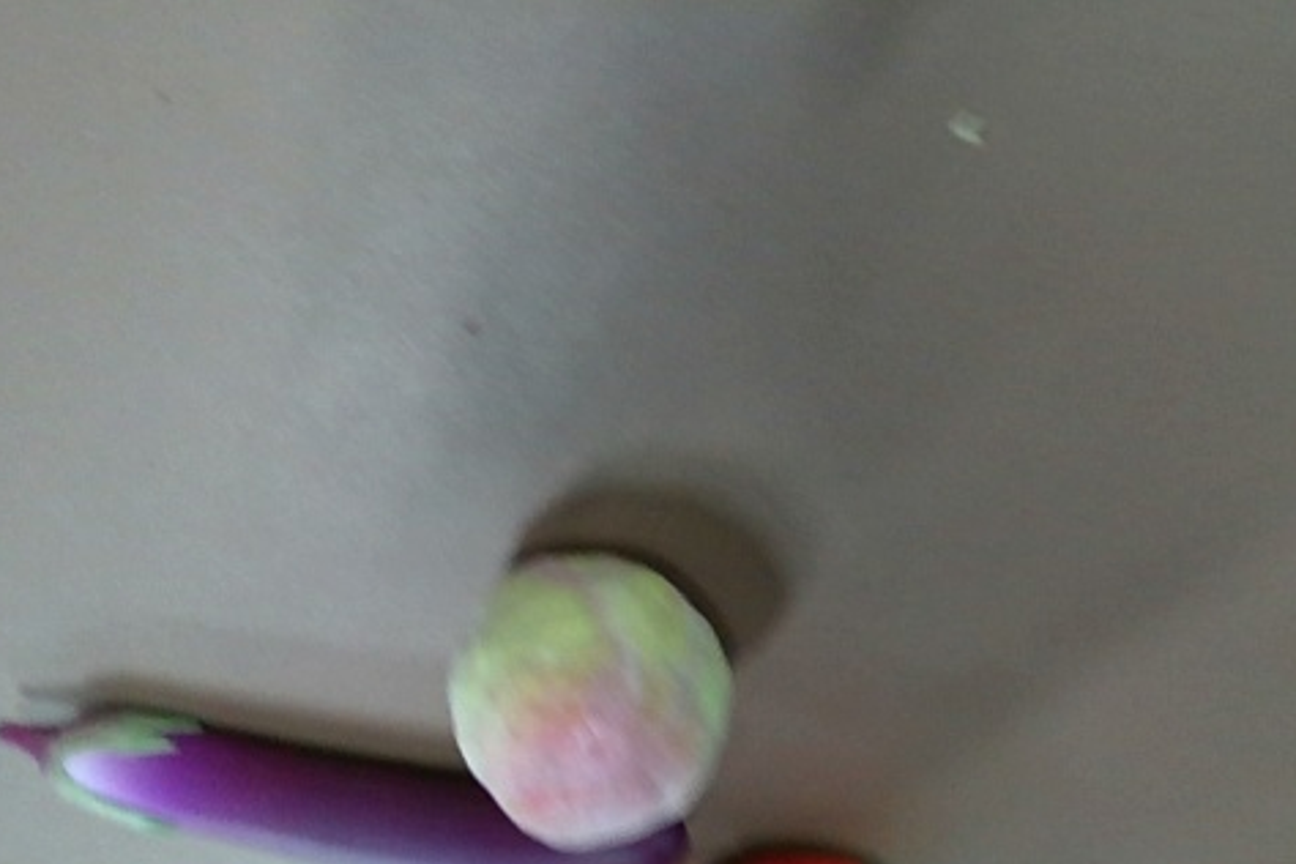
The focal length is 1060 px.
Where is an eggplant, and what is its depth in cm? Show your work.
Pixel: (157, 772)
Edges: (328, 861), (347, 757)
Span in the image = √((347 - 328)² + (861 - 757)²) = 106 px
True span ≈ 3.7 cm
Distance = focal length × true span / span in the image = 1060 × 3.7 / 106 = 37.0 cm
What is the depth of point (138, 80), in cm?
21.4
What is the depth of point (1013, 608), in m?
0.297
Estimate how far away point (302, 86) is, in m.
0.211
